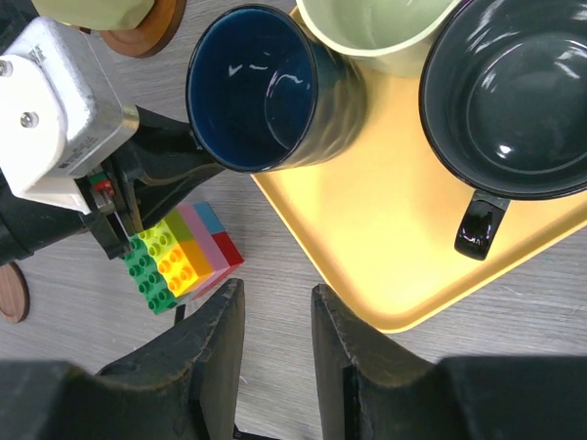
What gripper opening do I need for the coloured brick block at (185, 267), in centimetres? Roughly 4 centimetres.
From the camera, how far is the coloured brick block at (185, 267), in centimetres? About 32 centimetres from the camera.
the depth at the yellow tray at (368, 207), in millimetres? Its depth is about 296 millimetres.
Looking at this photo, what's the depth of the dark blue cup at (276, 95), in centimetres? Close to 30 centimetres.
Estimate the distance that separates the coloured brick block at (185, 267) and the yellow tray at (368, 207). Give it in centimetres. Roughly 14 centimetres in a straight line.
